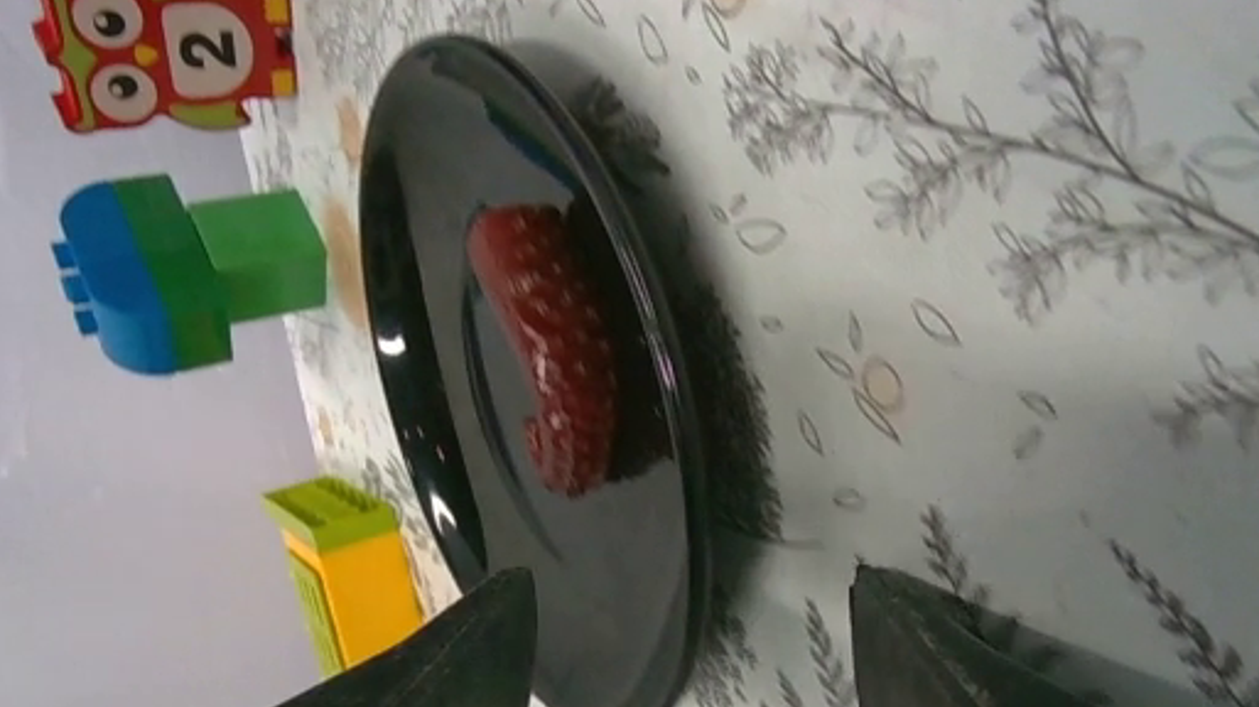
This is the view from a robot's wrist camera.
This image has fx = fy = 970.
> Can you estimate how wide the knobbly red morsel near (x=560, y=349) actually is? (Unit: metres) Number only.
0.018
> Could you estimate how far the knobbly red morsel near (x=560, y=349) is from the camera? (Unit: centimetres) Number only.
17.6
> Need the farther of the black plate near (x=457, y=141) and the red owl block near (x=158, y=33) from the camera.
red owl block
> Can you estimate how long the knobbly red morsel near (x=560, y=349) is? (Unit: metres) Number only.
0.056
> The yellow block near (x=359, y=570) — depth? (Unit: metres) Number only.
0.371
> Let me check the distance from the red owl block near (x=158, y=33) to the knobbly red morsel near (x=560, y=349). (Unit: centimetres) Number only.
20.5
